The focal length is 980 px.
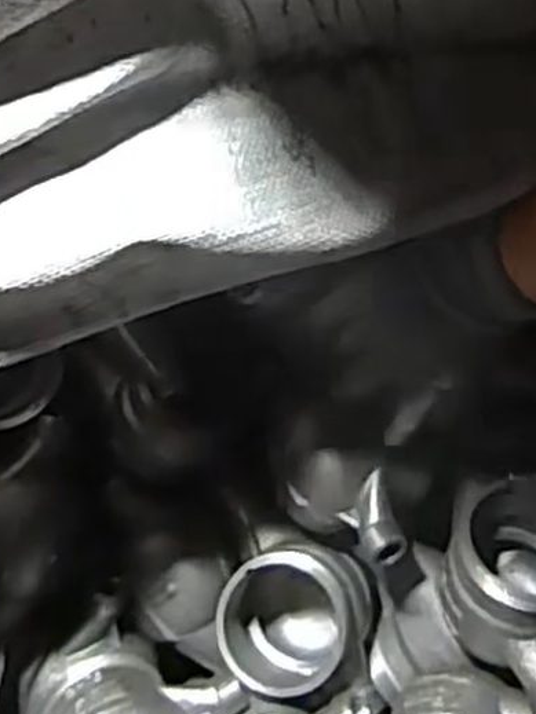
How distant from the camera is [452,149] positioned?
42.6 centimetres

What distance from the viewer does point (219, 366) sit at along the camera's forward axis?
0.696m

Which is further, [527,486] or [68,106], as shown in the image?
[527,486]

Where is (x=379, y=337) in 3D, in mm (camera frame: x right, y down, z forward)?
(65, -12, 575)

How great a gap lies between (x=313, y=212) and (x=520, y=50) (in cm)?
12.4

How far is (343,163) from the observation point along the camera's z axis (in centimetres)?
43.2

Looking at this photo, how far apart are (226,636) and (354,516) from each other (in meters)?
0.113

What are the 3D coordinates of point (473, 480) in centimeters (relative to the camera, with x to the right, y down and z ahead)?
(13.5, 8.1, 65.1)

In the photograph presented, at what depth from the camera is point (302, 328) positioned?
2.101 ft

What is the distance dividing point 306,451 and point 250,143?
0.808 ft

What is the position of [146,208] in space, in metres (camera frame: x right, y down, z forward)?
(-0.050, -0.062, 0.409)

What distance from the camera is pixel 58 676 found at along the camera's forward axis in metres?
0.661

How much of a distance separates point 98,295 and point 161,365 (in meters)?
0.202

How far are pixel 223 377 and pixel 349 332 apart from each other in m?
0.127

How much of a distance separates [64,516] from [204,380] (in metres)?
0.124

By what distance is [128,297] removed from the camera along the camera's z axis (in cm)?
43.6

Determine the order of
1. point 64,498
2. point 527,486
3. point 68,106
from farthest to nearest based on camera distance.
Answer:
point 64,498 → point 527,486 → point 68,106

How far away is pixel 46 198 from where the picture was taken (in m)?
0.410

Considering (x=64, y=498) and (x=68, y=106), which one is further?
(x=64, y=498)

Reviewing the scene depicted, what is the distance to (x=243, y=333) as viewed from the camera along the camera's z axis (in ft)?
2.262

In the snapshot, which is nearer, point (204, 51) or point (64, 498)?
point (204, 51)

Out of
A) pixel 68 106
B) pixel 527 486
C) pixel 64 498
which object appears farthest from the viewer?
pixel 64 498

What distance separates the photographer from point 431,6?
0.426 metres
